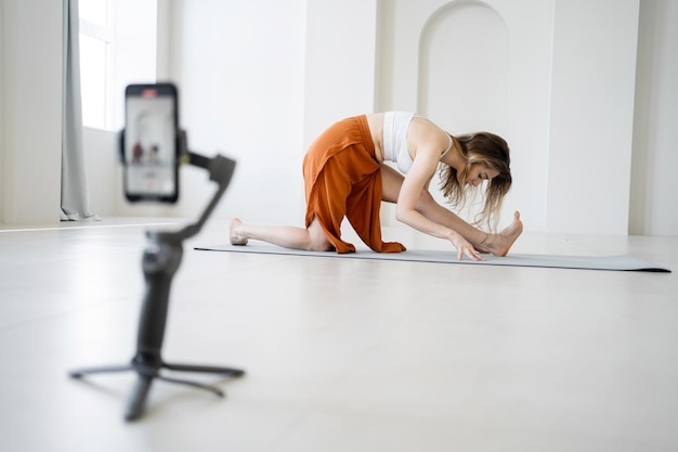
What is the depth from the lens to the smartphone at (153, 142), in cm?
57.2
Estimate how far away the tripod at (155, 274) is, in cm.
63.0
